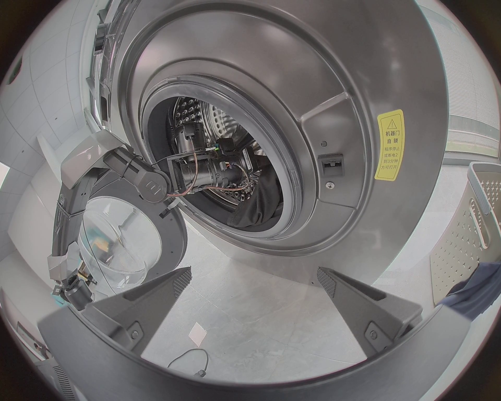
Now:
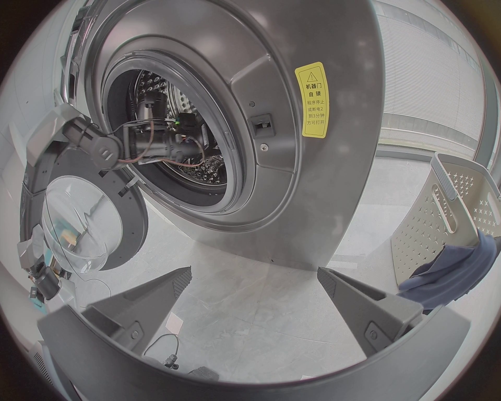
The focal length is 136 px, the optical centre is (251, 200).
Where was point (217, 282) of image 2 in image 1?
[252, 301]
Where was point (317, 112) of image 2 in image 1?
[392, 158]
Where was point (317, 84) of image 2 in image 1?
[396, 132]
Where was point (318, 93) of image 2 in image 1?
[395, 140]
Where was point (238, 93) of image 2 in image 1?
[308, 132]
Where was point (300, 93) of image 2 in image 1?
[379, 139]
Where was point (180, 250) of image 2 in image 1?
[215, 267]
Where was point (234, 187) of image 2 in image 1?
[289, 218]
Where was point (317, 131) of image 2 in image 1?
[388, 175]
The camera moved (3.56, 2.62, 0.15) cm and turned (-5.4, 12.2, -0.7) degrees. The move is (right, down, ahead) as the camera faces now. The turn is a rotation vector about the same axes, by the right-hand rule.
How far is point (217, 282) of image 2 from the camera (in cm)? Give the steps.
In image 1: (252, 301)
Lens distortion: too large to triangulate
Depth by eye ≈ 47.9 cm
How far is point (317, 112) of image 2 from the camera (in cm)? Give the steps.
In image 1: (392, 158)
Lens distortion: too large to triangulate
Depth by eye ≈ 8.0 cm
